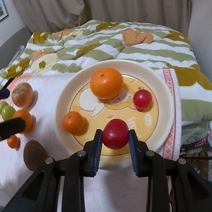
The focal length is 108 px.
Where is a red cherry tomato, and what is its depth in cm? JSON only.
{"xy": [115, 134], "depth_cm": 10.7}
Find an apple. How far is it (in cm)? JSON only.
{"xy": [22, 95], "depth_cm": 19.8}
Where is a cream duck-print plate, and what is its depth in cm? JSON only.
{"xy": [61, 109], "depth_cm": 18.3}
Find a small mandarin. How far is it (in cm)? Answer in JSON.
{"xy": [73, 122], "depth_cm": 15.4}
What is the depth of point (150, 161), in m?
0.068
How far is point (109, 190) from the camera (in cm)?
12.8
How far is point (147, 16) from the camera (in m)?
0.846
